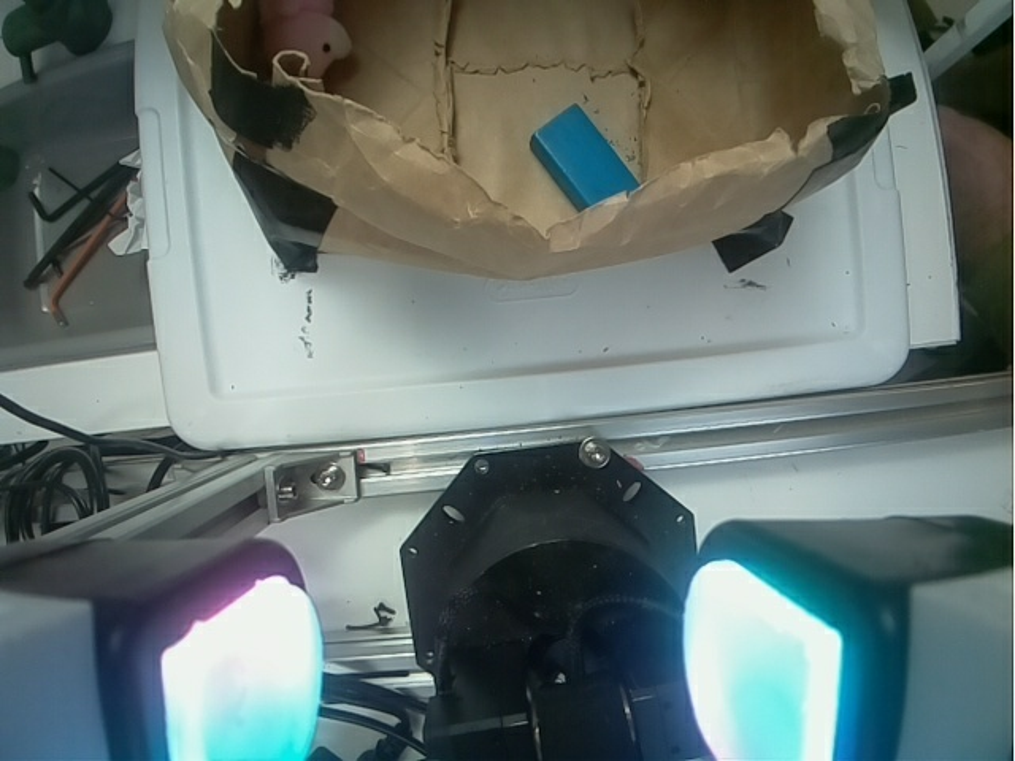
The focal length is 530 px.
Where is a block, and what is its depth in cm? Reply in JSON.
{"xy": [586, 156], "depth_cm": 26.8}
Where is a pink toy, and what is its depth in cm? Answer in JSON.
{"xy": [303, 32], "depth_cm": 25.0}
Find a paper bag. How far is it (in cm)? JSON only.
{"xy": [398, 176], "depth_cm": 15.4}
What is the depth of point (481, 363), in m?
0.280
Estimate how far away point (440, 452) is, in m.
0.279
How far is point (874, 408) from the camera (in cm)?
26.8
